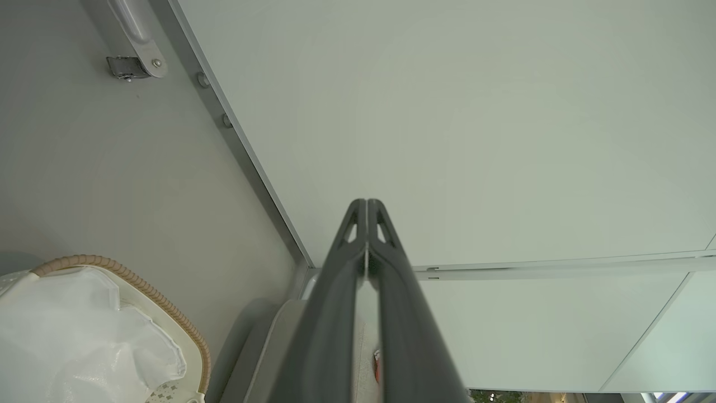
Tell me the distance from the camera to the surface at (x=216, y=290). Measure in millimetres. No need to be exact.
621 mm.
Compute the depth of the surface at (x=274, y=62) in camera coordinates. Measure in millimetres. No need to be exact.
548 mm.
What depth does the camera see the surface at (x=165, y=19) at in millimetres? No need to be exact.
559 mm.
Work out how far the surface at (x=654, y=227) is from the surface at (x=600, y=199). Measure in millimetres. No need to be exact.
177 mm.
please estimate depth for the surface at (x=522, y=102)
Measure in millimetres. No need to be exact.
512 mm.
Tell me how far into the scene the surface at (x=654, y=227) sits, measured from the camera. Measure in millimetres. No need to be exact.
617 mm.
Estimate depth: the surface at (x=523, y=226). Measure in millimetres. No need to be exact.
695 mm.
